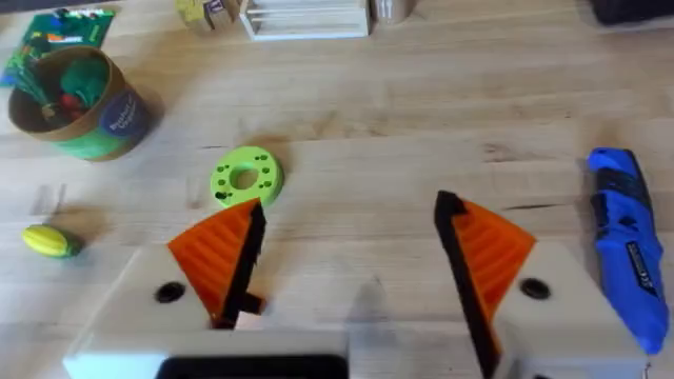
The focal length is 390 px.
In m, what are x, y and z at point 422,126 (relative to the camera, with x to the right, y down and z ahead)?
(0.108, -0.076, 0.510)

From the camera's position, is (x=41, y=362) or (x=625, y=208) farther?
(x=41, y=362)

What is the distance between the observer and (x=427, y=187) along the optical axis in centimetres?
47.2

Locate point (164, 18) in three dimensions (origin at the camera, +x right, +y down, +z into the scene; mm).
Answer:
(-310, -292, 677)

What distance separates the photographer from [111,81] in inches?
19.07

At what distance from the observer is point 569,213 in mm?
436

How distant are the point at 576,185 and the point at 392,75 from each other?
0.275 metres

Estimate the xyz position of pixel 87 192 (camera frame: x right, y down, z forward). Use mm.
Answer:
(-358, 11, 545)

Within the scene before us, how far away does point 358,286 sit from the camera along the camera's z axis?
17.15 inches

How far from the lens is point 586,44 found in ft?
1.727

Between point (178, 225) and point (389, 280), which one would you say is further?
point (178, 225)

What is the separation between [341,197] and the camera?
0.484 m

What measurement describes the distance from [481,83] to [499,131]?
0.255 feet

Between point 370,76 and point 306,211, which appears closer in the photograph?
point 306,211

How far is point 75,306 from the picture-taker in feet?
1.554

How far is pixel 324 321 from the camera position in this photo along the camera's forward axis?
426 mm

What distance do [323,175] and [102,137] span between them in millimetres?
294

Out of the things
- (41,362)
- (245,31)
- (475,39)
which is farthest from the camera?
(245,31)

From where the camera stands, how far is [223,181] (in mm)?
500

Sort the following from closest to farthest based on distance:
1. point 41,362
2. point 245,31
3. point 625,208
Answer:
1. point 625,208
2. point 41,362
3. point 245,31

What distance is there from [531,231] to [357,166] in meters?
0.217

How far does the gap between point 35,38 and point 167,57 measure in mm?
274

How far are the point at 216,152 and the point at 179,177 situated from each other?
0.060 meters
